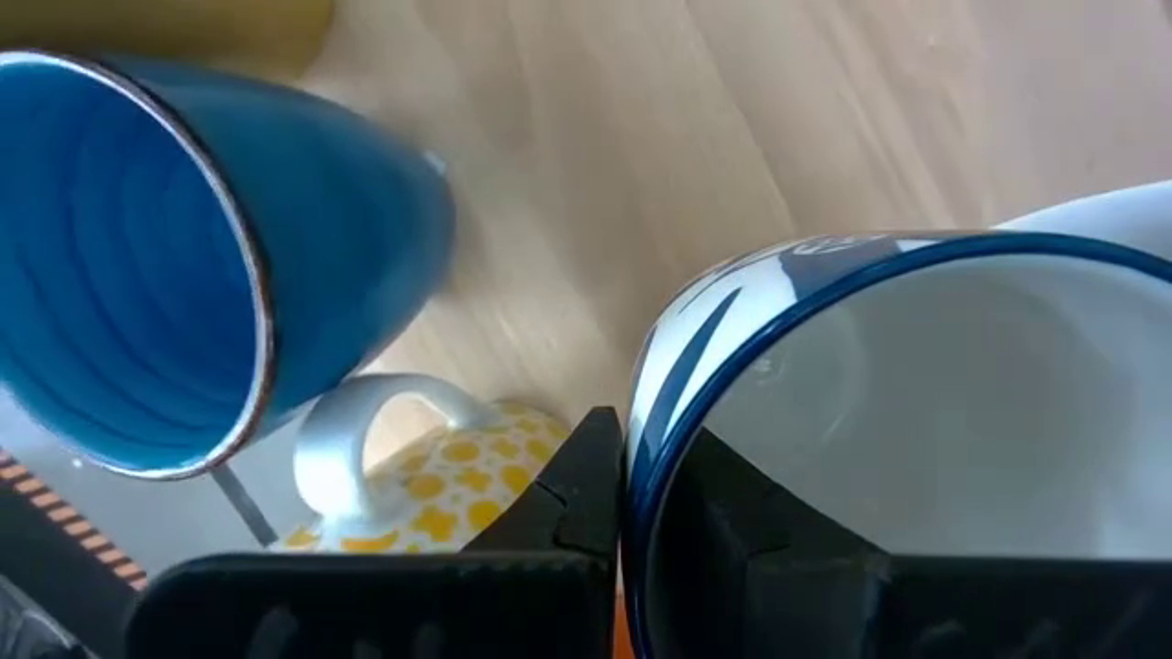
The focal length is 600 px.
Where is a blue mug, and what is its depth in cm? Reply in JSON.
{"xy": [259, 207], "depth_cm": 10.7}
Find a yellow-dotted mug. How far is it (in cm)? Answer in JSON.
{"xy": [416, 506], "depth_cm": 13.9}
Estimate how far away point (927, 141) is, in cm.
19.9
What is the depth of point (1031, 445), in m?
0.112
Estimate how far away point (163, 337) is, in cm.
15.0
